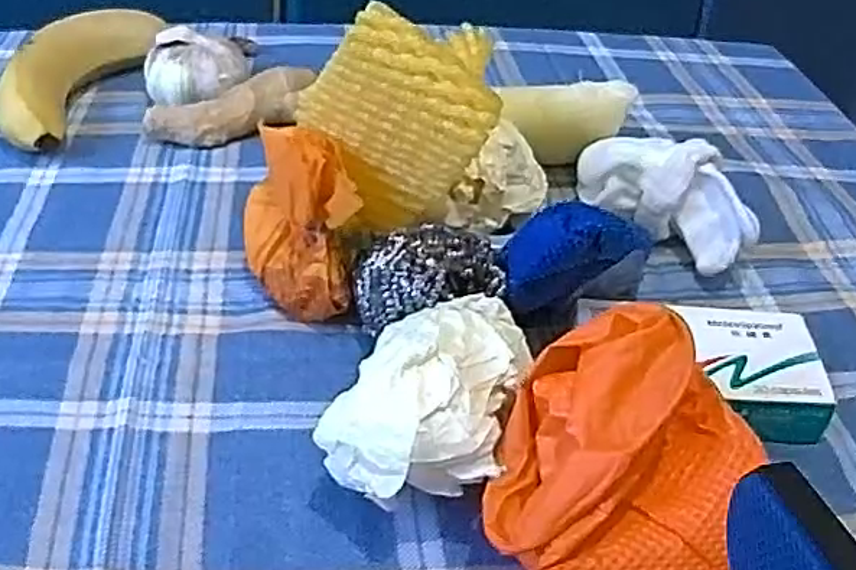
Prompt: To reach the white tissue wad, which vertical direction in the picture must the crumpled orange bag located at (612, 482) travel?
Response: up

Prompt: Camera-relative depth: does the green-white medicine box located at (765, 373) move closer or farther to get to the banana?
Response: farther

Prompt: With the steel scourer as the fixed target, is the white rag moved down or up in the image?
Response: down

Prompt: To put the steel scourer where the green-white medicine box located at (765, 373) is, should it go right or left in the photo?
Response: right

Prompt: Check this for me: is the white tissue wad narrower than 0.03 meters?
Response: no

